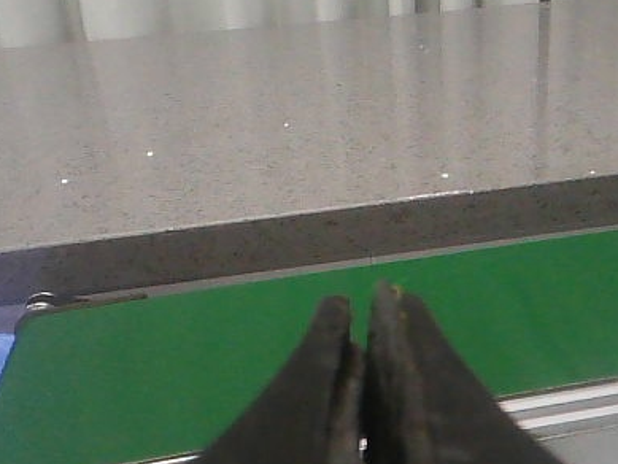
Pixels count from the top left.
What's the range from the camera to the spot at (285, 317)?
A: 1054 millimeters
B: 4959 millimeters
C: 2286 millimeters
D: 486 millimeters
D: 486 millimeters

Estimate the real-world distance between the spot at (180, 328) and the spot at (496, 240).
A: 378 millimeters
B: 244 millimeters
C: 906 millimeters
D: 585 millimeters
B: 244 millimeters

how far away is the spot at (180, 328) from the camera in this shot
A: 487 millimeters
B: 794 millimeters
A: 487 millimeters

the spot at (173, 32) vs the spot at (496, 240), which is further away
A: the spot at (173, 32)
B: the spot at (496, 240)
A: the spot at (173, 32)

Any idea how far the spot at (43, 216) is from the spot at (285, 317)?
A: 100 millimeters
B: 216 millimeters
B: 216 millimeters

